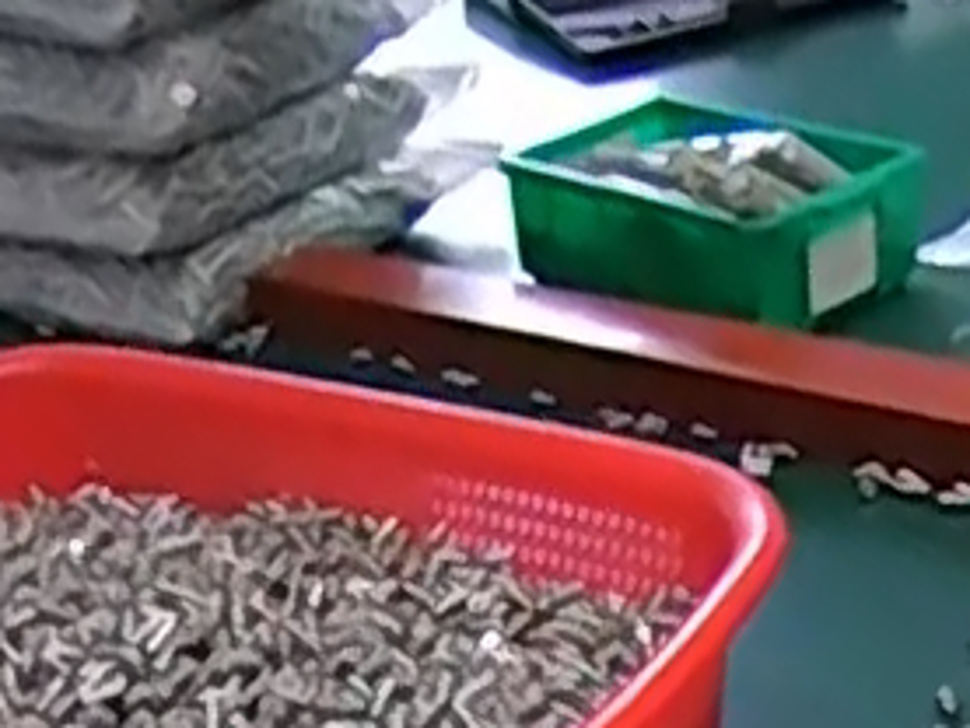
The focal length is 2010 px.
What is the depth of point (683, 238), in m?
0.767
